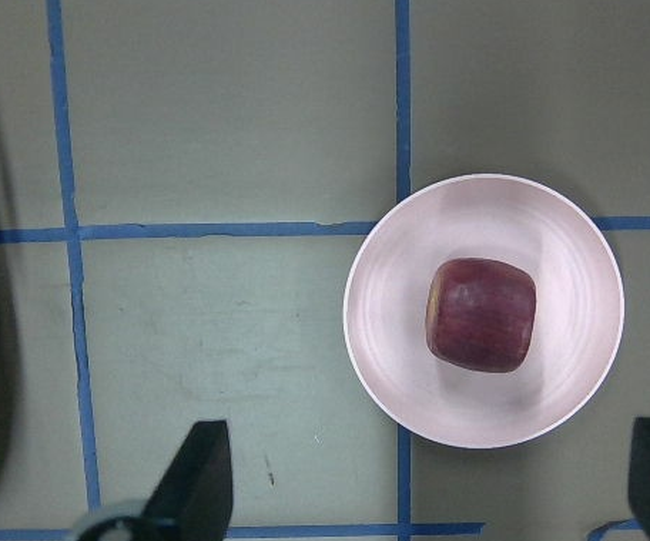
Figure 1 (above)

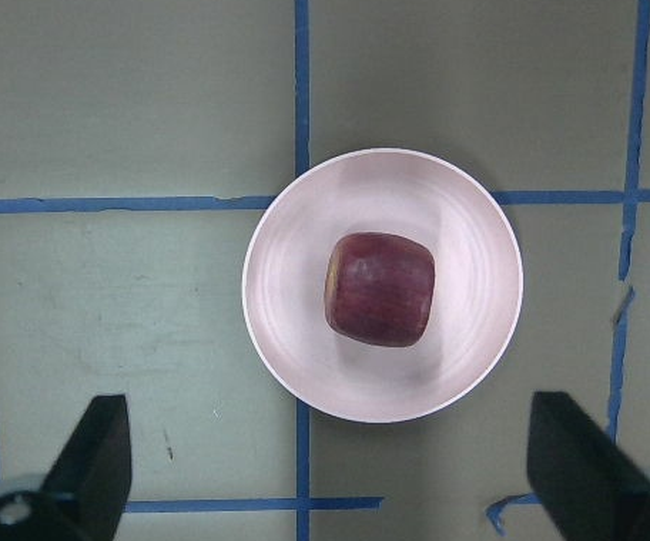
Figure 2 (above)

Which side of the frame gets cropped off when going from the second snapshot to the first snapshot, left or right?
right
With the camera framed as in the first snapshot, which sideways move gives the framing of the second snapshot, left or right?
right
